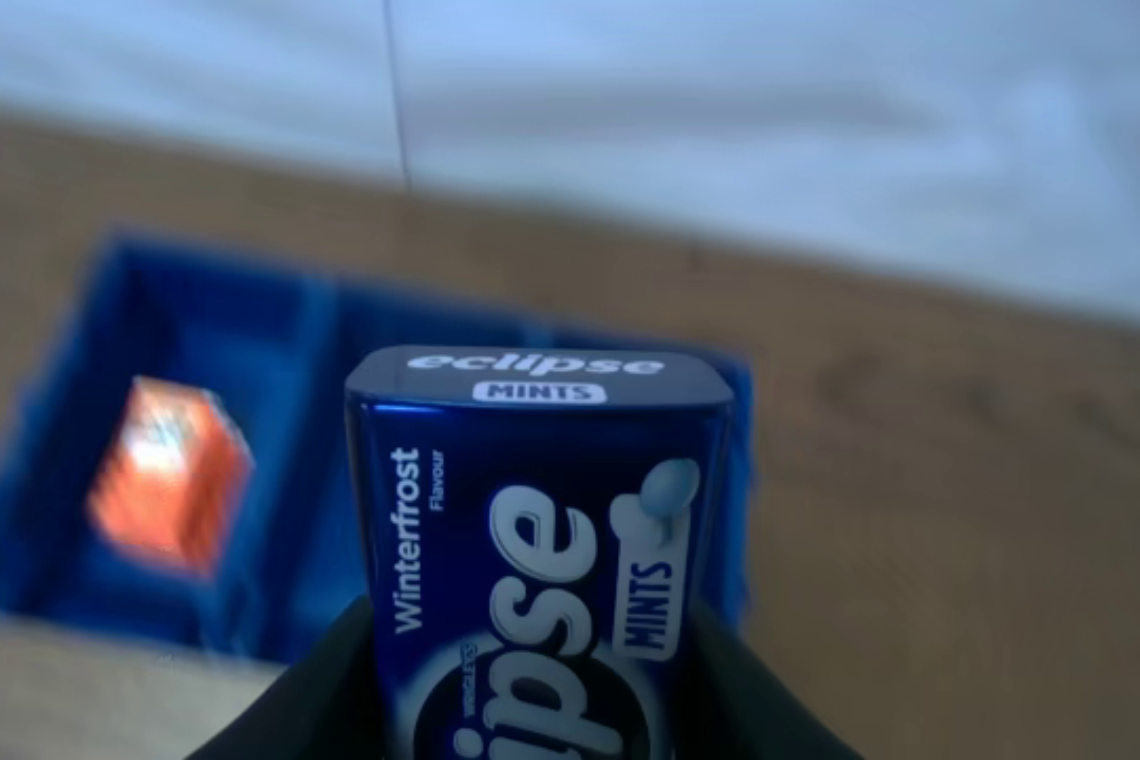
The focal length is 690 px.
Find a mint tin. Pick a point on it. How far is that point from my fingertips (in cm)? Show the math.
Where the fingertips would meet: at (544, 599), depth ≈ 9.9 cm
Mint tin: at (545, 552), depth ≈ 6.8 cm
Forward = object depth − fingertip depth = 6.8 − 9.9 = -3.1 cm
Right of the fingertips ≈ 0.0 cm
Down from the fingertips ≈ -1.4 cm
Total distance = √(forward² + right² + down²) = √((-3.1)² + 0.0² + (-1.4)²) = 3.4 cm
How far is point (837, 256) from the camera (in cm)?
45.5
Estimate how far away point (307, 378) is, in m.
0.29
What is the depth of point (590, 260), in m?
0.43
